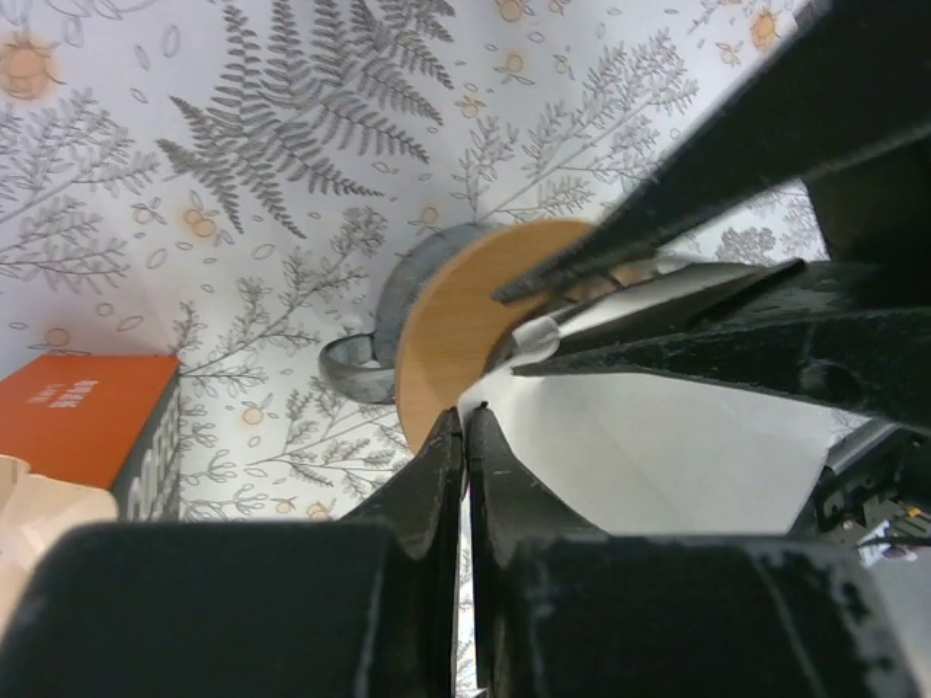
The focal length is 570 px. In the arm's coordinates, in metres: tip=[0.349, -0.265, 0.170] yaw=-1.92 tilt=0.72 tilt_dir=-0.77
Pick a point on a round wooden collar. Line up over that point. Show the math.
Round wooden collar: at (454, 327)
Where the gripper would land: (409, 370)
Offset right in the picture ≈ 0.015 m
Offset up in the picture ≈ 0.016 m
Picture right, in the arm's axes = (cos(yaw), sin(yaw)) = (cos(-1.92), sin(-1.92)) = (-0.342, -0.940)
Picture up, in the arm's axes = (-sin(yaw), cos(yaw)) = (0.940, -0.342)
Move = offset right * picture right + offset up * picture up = 0.015 * (-0.342, -0.940) + 0.016 * (0.940, -0.342) = (0.010, -0.020) m
Target = tip + move = (0.349, -0.265) + (0.010, -0.020) = (0.359, -0.285) m
Length of the move = sqrt(0.010^2 + (-0.020)^2) = 0.022 m
Lined up to begin with (within 0.02 m)? 0.022 >= 0.02, so no
